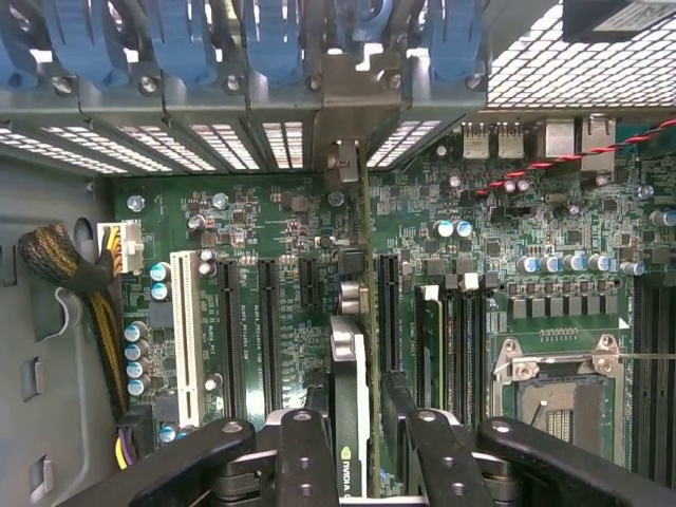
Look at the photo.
> What distance separates the surface at (135, 222) from the camera (millimetres)? Answer in JSON.
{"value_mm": 208}
> Give the depth of the gpu seen at (351, 392) relative to the camera. In millimetres, please. Answer in JSON.
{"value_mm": 139}
> Please determine how far apart the surface at (350, 300) and the gpu seen at (351, 392) are. In millimetres, please. Answer in JSON.
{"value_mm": 37}
> Which is the more faraway one, the surface at (494, 66) or the surface at (152, 427)? Answer in JSON.
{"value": "surface at (152, 427)"}
> Which is the closer of the two, the surface at (350, 300) or the metal CPU socket seen at (560, 392)? Answer in JSON.
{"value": "surface at (350, 300)"}
> Check whether the distance from the camera to the surface at (193, 386) exceeds 300 millimetres. Answer in JSON.
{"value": false}
